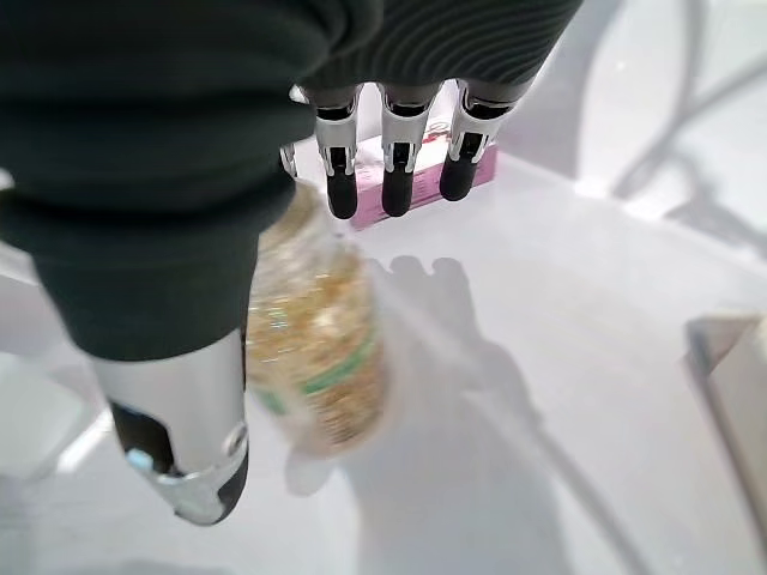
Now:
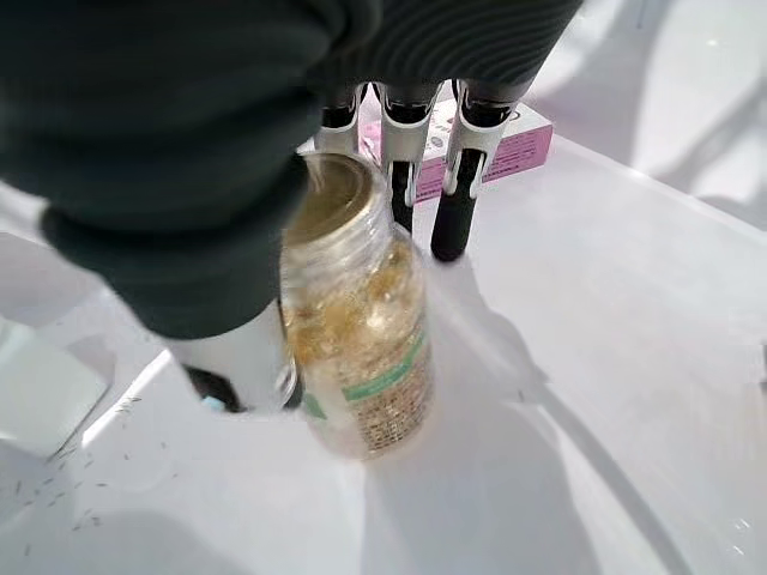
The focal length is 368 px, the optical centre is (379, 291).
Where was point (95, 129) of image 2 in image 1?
on the gripper
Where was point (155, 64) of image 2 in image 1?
on the gripper
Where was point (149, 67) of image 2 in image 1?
on the gripper
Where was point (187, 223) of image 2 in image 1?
on the gripper
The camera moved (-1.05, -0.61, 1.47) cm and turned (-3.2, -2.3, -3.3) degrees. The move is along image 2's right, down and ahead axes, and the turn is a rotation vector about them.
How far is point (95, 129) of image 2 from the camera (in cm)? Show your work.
Match in image 1: it moves with the camera, so can't triangulate
Estimated depth ≈ 3.7 cm
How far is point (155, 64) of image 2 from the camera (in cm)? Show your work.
Match in image 1: it moves with the camera, so can't triangulate
Estimated depth ≈ 3.4 cm
